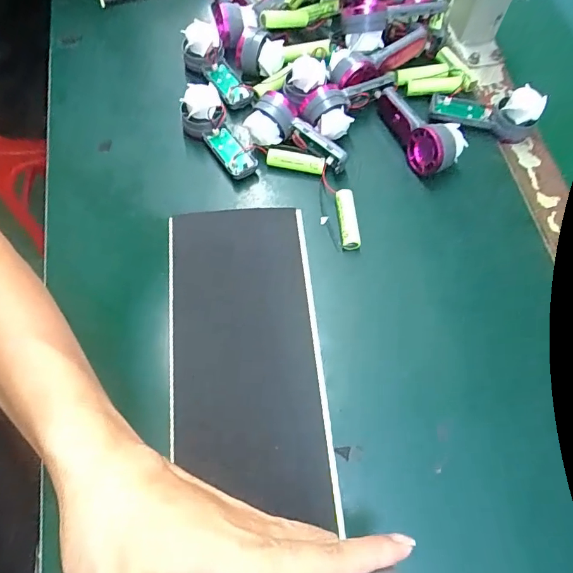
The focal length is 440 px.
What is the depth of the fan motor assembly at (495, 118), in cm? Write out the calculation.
Opposite edges: (428, 115), (546, 102)
Real size: about 10.6 cm
Size in pixels = sqrt((546 - 428)^2 + (115 - 102)^2) = 119 px
Depth = focal length * real size / size in pixels = 440 * 10.6 / 119 = 39.2 cm
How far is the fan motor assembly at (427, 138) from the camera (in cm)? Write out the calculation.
Opposite edges: (390, 86), (440, 172)
Real size: about 8.7 cm
Size in pixels = sqrt((440 - 390)^2 + (172 - 86)^2) = 99 px
Depth = focal length * real size / size in pixels = 440 * 8.7 / 99 = 38.7 cm
